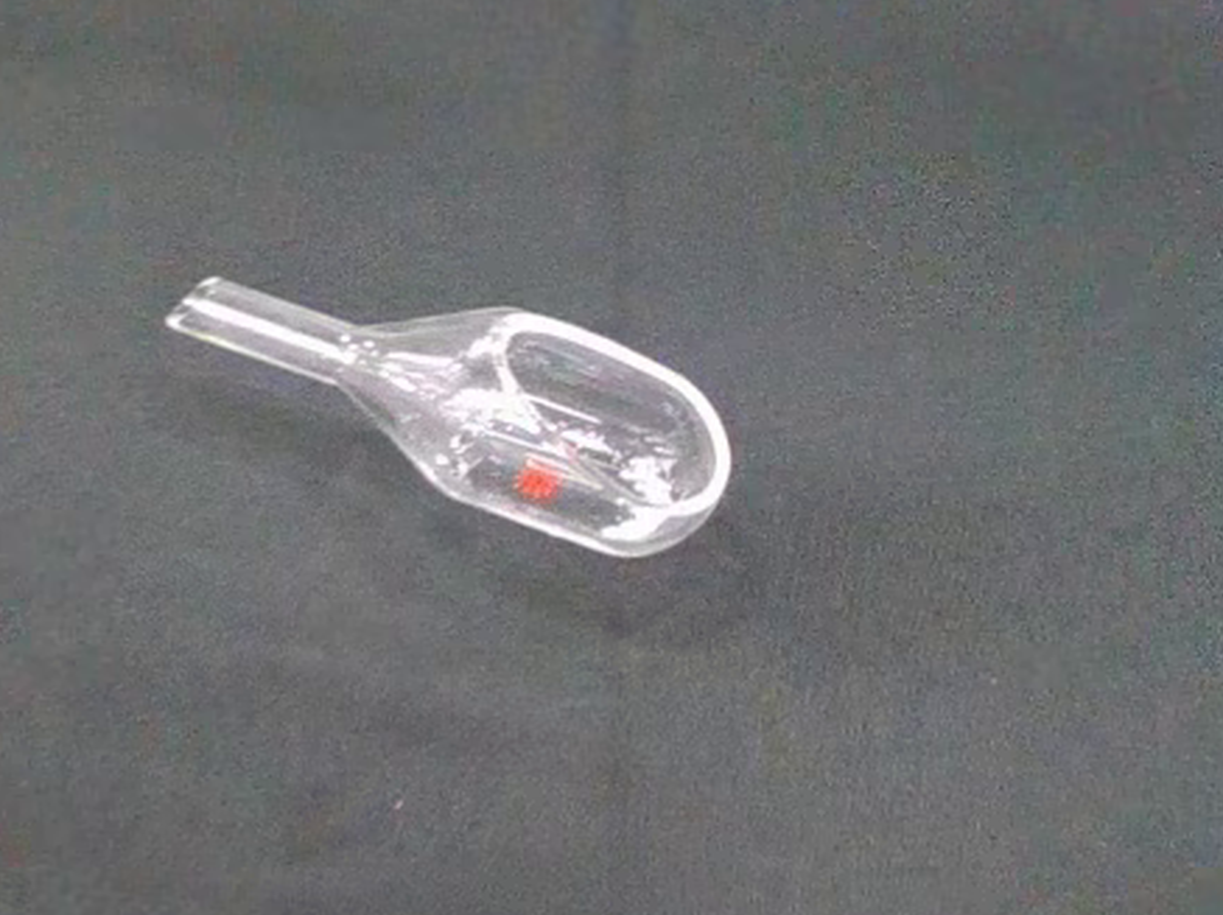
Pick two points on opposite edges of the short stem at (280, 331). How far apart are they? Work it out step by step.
Physical size ≈ 3.4 cm
Edge pixels: (183, 300), (348, 354)
Size in the image = √((348 − 183)² + (354 − 300)²) = 174 px
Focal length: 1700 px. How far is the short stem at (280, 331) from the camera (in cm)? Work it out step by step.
Distance from the camera = focal length × physical size / size in the image = 1700 × 3.4 / 174 = 33.2 cm
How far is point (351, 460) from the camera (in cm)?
31.9
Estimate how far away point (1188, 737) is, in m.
0.307
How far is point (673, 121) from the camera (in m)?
0.392
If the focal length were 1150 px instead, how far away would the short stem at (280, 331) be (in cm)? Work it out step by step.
Distance from the camera = focal length × physical size / size in the image = 1150 × 3.4 / 174 = 22.5 cm
